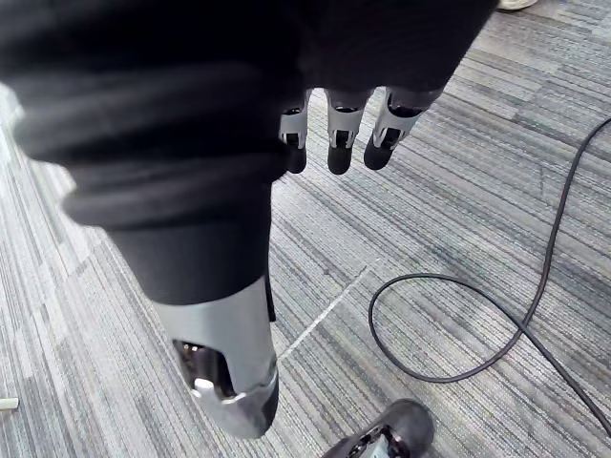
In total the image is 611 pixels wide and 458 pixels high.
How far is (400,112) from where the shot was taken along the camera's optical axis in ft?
0.436

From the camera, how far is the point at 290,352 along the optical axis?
461 mm

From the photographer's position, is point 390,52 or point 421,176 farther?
point 421,176

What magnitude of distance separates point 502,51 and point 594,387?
0.552 m

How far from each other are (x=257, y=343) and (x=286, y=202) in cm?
51.6

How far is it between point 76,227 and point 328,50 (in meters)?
0.986

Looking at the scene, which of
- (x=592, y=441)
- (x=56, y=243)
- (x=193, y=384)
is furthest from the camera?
(x=56, y=243)

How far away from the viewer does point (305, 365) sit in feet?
1.458

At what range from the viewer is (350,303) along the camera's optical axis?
1.495 feet

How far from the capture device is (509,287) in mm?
389

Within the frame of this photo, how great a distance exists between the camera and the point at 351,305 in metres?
0.455

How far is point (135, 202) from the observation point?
0.052 metres

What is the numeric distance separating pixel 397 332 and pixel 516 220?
0.233 m

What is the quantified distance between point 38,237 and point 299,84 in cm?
110.9

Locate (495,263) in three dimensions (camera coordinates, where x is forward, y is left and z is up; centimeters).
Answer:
(40.5, -27.5, -3.4)

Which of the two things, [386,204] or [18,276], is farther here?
[18,276]

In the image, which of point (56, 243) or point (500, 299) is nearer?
point (500, 299)

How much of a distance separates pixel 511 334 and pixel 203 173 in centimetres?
45.2

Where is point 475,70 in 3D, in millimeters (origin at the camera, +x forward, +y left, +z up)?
(525, -323, 309)

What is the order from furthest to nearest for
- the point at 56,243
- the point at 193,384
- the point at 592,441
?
the point at 56,243
the point at 592,441
the point at 193,384

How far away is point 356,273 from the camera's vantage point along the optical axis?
47.0 centimetres

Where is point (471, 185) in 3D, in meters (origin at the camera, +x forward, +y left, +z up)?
(0.454, -0.271, 0.085)

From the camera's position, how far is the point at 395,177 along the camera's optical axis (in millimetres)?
508
